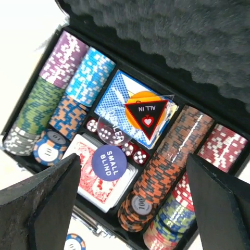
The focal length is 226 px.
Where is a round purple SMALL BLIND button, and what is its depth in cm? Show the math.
Position in the image: (109, 163)
Edge pixels: (96, 150), (122, 176)
Span in pixels = sqrt((122 - 96)**2 + (176 - 150)**2) = 37 px
Physical span ~ 4.8 cm
Depth = focal length * physical span / span in pixels = 226 * 4.8 / 37 = 29.3 cm
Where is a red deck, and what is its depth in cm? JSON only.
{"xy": [99, 190], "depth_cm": 29.7}
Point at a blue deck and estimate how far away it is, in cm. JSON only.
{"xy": [115, 101], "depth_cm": 29.3}
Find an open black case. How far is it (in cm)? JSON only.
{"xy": [232, 52], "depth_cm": 18.9}
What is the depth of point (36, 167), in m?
0.311
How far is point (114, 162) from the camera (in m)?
0.290
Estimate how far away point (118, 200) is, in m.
0.301
